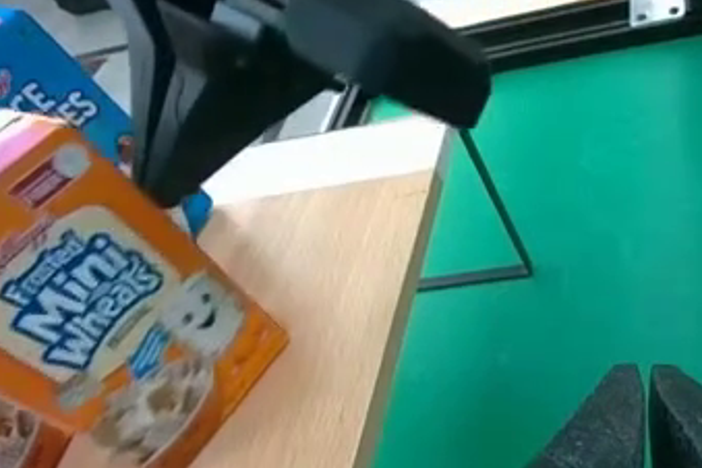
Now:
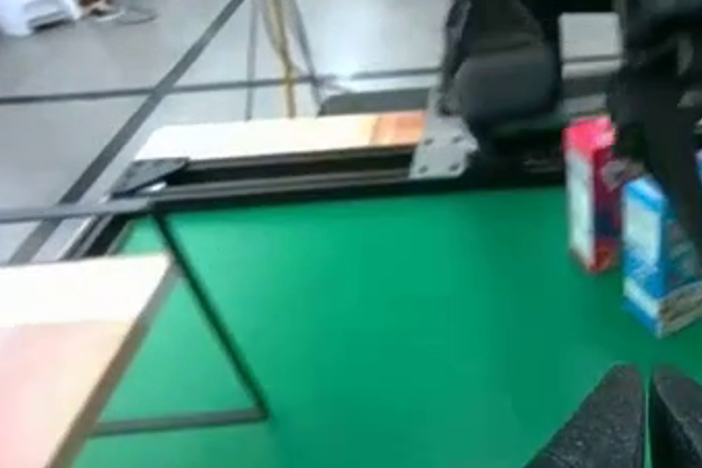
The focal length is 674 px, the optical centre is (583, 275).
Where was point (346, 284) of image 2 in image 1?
[581, 143]
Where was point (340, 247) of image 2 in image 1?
[568, 107]
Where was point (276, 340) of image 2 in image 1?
[524, 201]
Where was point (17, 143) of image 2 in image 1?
hidden
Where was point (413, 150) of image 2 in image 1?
out of view
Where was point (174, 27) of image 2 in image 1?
out of view
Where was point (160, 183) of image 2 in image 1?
hidden
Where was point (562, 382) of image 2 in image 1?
out of view
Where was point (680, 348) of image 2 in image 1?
out of view
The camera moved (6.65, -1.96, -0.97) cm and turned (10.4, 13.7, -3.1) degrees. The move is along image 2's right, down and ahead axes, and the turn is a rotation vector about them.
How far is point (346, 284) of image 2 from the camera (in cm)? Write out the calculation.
In image 1: (581, 143)
Lens distortion: small
With the camera's turn undone = (581, 143) rotated by (-10.4, -13.7, 3.1) degrees = (422, 261)
Disparity in x = 422 − 346 = 76 px
Pixels from centre = 422 − 583 = -161 px
Depth = (focal length × move right − pixels from centre × move ahead) ÷ disparity = (674 × 6.65 − (-161) × (-0.97)) ÷ 76 = (4482.1 − 156.17) ÷ 76 = 4325.93 ÷ 76 = 56.9 cm
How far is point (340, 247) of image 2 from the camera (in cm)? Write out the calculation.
In image 1: (568, 107)
Lens distortion: small
With the camera's turn undone = (568, 107) rotated by (-10.4, -13.7, 3.1) degrees = (411, 225)
Disparity in x = 411 − 340 = 71 px
Pixels from centre = 411 − 583 = -172 px
Depth = (focal length × move right − pixels from centre × move ahead) ÷ disparity = (674 × 6.65 − (-172) × (-0.97)) ÷ 71 = (4482.1 − 166.84) ÷ 71 = 4315.26 ÷ 71 = 60.8 cm
